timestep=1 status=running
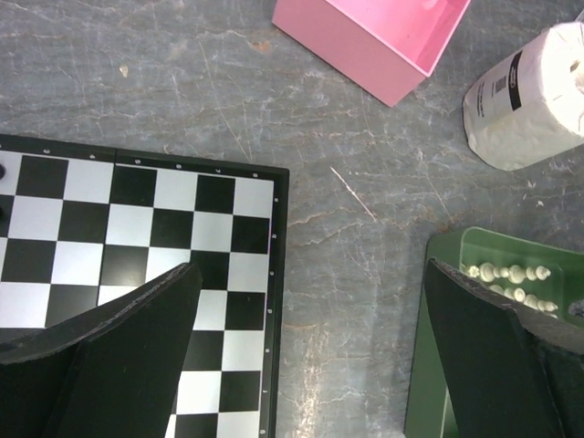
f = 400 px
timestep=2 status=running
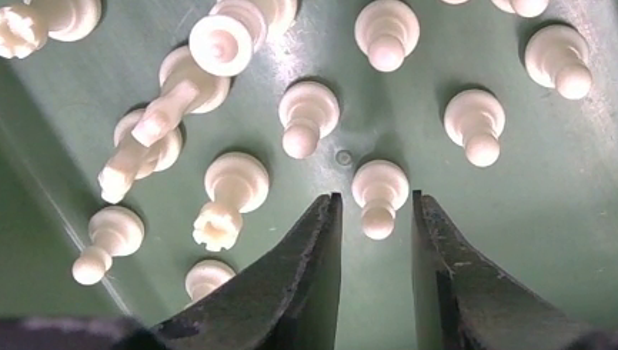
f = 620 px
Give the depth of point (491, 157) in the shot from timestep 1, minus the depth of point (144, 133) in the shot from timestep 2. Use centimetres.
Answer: 26.9 centimetres
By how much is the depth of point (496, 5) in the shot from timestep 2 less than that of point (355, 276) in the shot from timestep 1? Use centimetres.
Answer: 22.9 centimetres
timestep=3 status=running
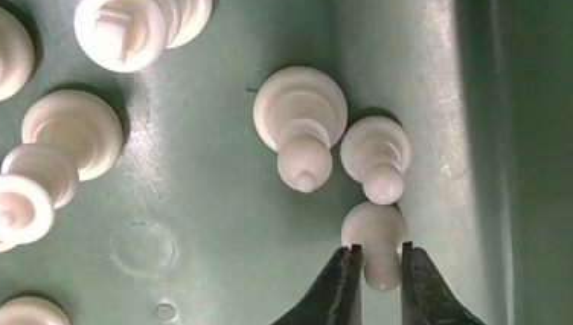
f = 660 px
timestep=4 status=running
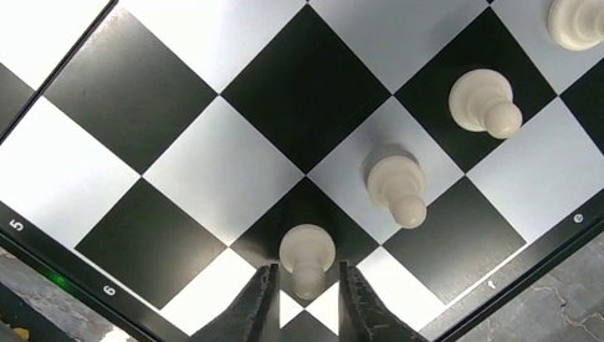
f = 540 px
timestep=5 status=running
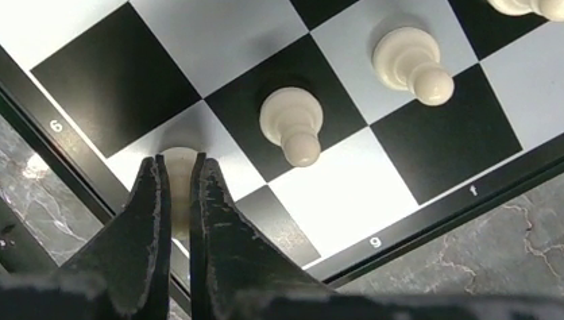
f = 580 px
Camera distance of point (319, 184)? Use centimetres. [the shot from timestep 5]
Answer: 16.7 centimetres
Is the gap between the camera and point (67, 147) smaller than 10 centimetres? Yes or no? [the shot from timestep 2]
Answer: No
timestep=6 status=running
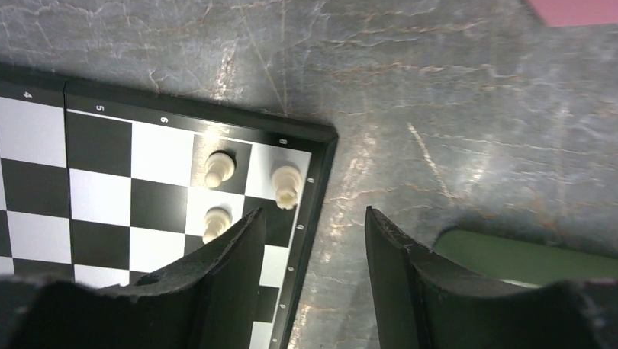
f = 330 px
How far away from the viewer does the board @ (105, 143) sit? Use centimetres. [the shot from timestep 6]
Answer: 17.8 centimetres
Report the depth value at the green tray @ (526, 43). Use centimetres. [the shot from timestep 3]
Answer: 12.9 centimetres
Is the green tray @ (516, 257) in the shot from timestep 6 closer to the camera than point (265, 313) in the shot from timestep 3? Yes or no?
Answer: No
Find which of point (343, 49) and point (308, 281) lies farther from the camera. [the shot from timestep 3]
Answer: Point (308, 281)
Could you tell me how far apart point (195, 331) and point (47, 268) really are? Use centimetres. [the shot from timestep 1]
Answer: 11.8 centimetres
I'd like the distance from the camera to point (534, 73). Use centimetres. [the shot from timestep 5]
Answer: 15.9 centimetres
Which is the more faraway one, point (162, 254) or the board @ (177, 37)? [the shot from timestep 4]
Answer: Point (162, 254)
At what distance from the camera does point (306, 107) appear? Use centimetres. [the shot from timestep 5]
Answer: 14.8 centimetres
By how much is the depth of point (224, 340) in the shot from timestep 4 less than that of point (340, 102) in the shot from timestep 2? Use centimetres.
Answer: 7.4 centimetres
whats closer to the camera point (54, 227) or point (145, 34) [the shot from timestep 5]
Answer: Point (145, 34)
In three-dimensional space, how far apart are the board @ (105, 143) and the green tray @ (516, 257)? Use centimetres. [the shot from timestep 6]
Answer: 25.3 centimetres
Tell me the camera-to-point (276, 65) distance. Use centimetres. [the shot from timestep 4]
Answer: 13.7 centimetres
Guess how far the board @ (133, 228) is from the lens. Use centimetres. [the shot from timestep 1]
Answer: 31.8 centimetres
